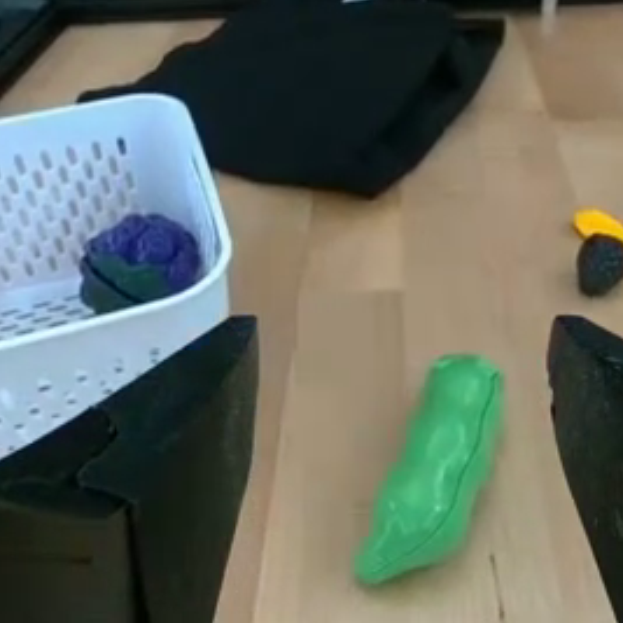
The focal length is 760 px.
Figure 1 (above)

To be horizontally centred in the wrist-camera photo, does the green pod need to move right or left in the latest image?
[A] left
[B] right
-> A
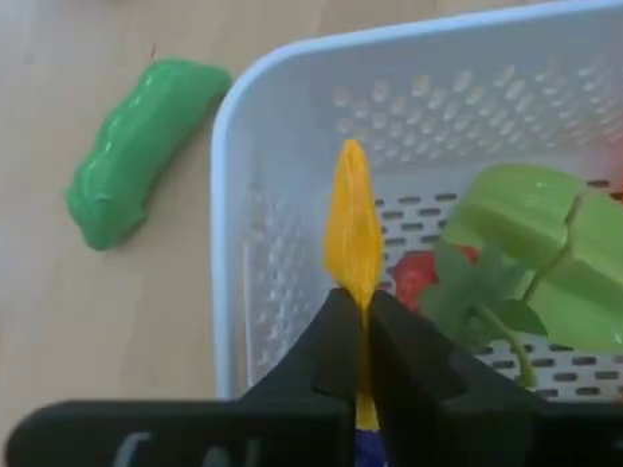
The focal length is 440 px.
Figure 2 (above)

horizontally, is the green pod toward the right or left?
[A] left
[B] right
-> A
